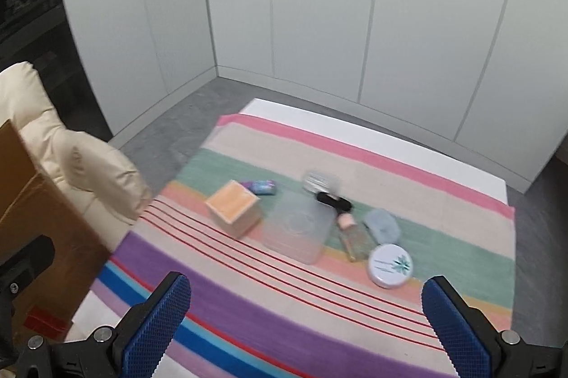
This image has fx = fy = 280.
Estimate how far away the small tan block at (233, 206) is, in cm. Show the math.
Physical size ≈ 6.2 cm
Edges: (218, 190), (252, 226)
Size in pixels = √((252 - 218)² + (226 - 190)²) = 50 px
Distance = focal length × physical size / size in pixels = 280 × 6.2 / 50 = 34.7 cm
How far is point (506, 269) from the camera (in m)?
0.324
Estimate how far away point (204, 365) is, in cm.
25.2
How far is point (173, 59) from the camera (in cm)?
118.2
